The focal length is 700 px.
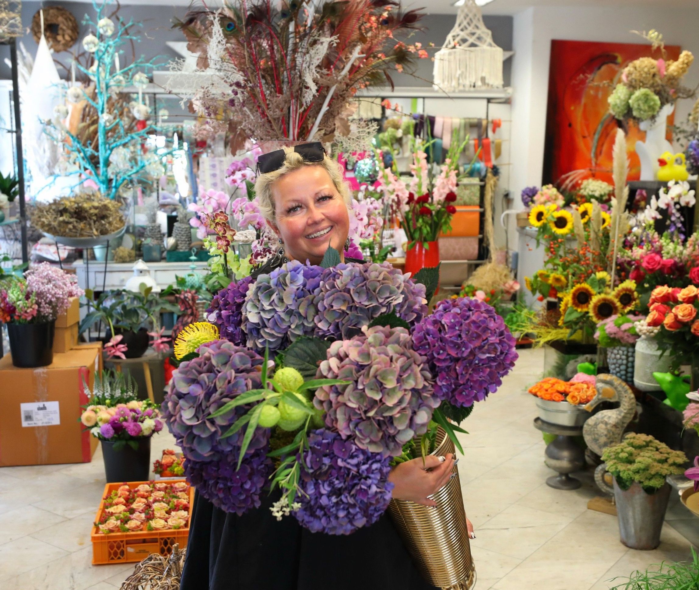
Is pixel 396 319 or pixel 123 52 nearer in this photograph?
pixel 396 319

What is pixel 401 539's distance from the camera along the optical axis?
1.28 metres

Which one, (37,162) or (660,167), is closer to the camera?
(660,167)

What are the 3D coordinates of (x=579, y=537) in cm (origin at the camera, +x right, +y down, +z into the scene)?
(97, 103, 297)

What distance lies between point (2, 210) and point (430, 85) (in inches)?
181

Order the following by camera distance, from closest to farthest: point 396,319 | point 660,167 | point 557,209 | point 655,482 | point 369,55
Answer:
point 396,319, point 369,55, point 655,482, point 660,167, point 557,209

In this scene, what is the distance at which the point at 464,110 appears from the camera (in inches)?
287

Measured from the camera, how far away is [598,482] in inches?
125

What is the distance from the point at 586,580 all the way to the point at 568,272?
1.98 m

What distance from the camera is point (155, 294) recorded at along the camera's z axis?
16.0 feet

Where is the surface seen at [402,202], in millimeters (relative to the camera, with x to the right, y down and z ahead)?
(359, -627, 4746)

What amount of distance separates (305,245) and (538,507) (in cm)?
230

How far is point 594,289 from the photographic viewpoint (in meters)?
3.77

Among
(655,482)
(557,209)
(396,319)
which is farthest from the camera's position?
(557,209)

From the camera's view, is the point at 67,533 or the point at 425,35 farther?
the point at 425,35

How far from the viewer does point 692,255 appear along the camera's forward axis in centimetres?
307

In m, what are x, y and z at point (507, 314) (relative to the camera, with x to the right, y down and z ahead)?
(1.46, 0.18, 6.48)

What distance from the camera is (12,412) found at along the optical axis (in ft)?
12.2

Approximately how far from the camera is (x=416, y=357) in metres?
0.96

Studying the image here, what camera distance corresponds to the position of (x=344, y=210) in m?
1.53

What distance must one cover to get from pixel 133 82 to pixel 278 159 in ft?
13.8

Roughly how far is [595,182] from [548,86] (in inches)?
63.8

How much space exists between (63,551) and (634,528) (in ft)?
7.60
